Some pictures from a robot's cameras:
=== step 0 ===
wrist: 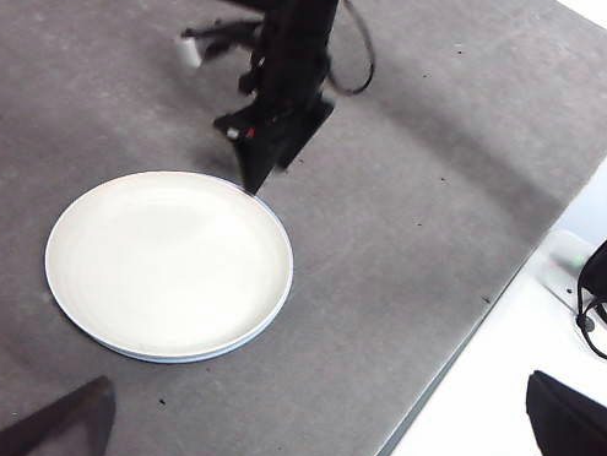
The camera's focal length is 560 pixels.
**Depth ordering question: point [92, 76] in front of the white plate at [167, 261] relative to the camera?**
no

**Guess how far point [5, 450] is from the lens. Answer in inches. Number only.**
3.5

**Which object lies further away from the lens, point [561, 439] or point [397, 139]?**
point [397, 139]

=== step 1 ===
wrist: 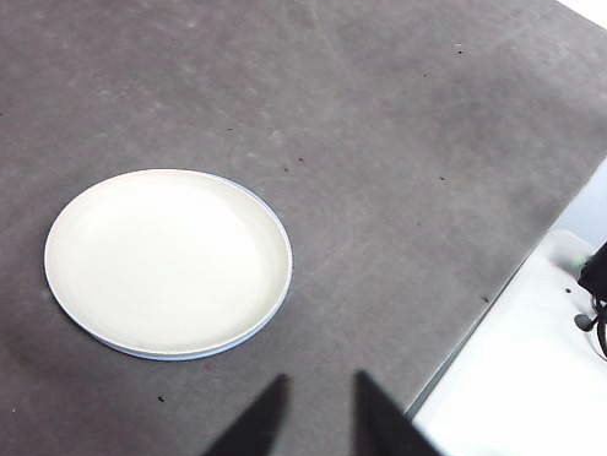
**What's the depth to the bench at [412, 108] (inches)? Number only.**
28.1

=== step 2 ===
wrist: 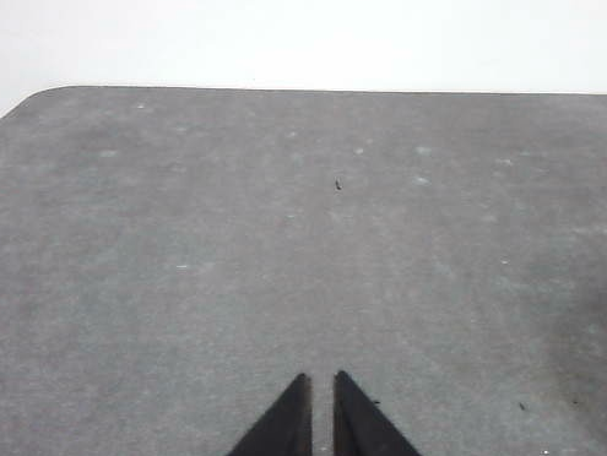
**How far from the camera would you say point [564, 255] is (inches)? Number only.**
15.5

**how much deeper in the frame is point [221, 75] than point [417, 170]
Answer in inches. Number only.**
8.1

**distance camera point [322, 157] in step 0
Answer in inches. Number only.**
24.9

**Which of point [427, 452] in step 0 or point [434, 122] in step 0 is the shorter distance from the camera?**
point [427, 452] in step 0

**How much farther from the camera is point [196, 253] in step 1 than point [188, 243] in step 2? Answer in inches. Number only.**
4.6

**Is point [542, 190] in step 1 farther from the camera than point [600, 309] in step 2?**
yes

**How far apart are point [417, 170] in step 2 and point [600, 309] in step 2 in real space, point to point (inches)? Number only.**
8.7

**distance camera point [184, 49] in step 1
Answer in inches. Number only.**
27.7

